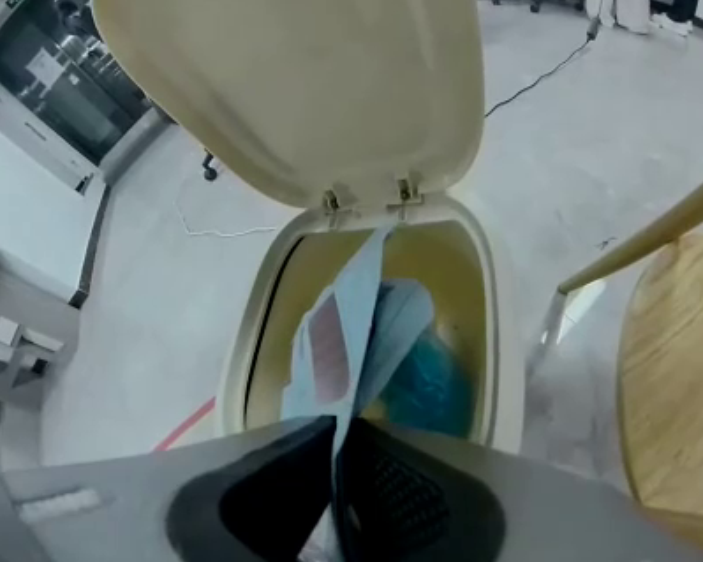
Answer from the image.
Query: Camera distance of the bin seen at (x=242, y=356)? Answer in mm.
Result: 208 millimetres
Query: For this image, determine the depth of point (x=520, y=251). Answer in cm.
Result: 55.3 centimetres
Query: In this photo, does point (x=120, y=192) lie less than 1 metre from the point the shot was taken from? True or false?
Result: false
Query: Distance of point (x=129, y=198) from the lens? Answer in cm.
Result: 194.8 centimetres
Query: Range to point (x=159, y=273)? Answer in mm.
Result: 1076 millimetres
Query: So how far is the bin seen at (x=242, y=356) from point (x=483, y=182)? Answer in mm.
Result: 730 millimetres
